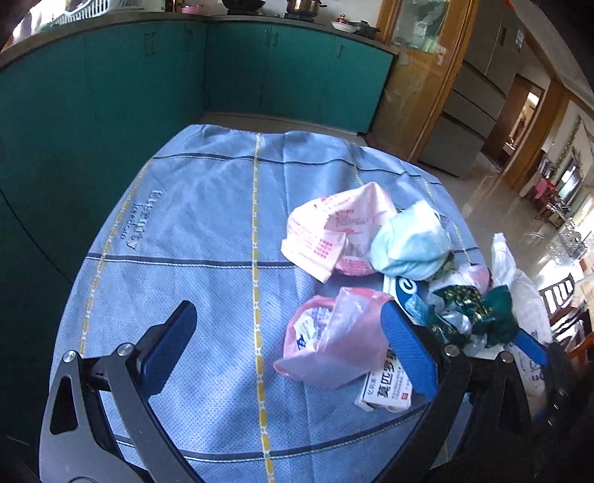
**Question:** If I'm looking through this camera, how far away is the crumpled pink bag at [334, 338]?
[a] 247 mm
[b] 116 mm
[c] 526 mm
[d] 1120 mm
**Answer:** b

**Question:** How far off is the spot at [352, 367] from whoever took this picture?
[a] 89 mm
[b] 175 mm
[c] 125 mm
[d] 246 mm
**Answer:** c

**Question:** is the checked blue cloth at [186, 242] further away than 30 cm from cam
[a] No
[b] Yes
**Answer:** a

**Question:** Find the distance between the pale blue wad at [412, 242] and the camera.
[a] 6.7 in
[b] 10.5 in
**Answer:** a

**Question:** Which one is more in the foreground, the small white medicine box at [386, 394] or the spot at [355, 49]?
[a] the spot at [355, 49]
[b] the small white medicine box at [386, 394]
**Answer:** b

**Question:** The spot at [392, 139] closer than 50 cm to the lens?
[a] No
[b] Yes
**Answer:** a

